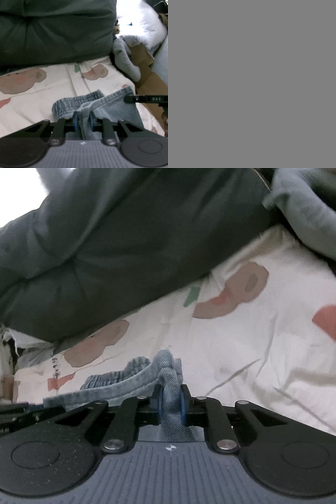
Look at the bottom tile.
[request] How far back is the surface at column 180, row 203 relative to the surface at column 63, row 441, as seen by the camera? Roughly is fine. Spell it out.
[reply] twenty-three centimetres
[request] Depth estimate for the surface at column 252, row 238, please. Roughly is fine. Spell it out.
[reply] thirty centimetres
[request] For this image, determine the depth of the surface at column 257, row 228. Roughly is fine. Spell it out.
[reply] twenty-eight centimetres
